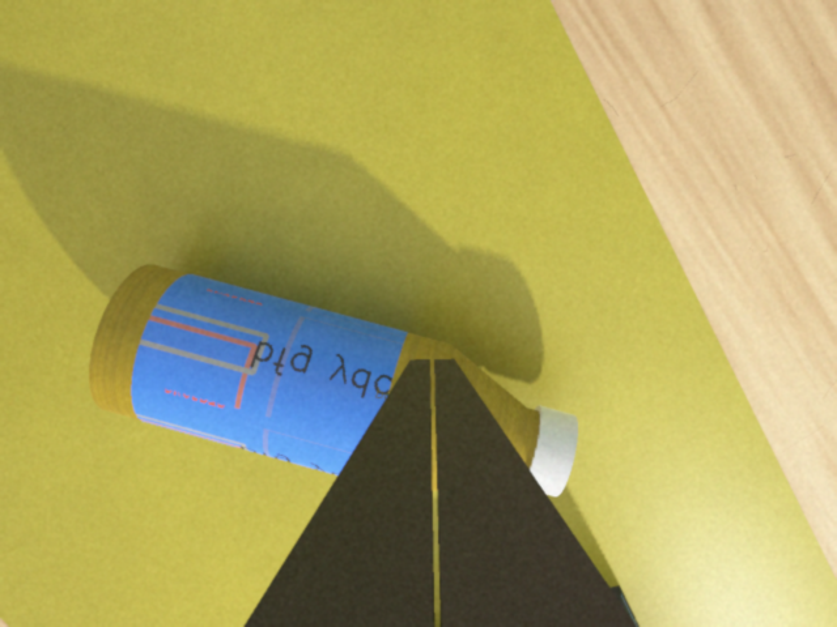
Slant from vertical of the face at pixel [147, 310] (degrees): 35
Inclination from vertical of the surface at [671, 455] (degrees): 90
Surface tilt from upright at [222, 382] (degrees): 69
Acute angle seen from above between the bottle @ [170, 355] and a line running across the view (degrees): 13
